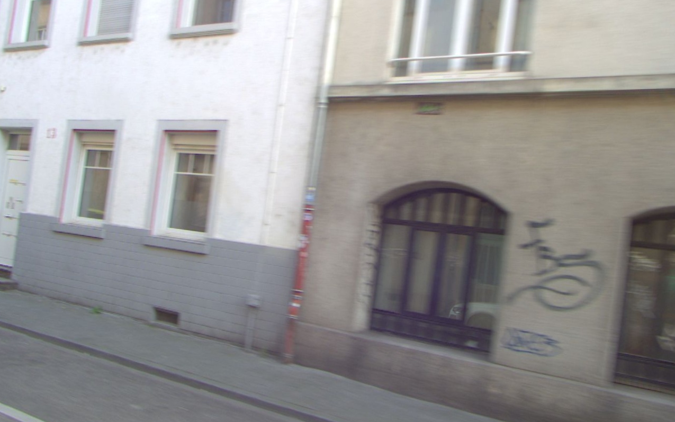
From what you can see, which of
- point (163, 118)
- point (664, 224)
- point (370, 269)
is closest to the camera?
point (664, 224)

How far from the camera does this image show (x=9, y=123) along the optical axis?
10.1 m

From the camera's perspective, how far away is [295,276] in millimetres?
6850

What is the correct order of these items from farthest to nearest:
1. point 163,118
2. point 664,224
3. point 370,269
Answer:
point 163,118, point 370,269, point 664,224

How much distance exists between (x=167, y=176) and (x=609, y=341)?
661 centimetres

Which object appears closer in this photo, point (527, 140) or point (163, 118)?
point (527, 140)

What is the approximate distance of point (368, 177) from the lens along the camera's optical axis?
6636mm

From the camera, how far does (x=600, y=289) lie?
206 inches

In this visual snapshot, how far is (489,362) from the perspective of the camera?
18.8 feet

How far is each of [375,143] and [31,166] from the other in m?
6.79

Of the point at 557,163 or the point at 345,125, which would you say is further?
the point at 345,125

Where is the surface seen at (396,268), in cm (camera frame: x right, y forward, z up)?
(78, 680, -72)

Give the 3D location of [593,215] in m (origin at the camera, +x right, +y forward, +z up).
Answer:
(2.63, 5.35, -0.05)

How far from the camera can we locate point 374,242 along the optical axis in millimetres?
6743

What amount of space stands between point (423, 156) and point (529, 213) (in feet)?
4.57

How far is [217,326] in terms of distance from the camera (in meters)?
7.37

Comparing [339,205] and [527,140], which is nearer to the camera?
[527,140]

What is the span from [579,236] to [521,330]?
1.11m

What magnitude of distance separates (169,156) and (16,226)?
3.95 meters

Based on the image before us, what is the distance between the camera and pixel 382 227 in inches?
269

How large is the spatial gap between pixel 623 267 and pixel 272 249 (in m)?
4.22

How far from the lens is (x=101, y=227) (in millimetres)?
8826

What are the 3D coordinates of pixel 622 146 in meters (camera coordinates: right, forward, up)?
(2.88, 5.33, 0.62)
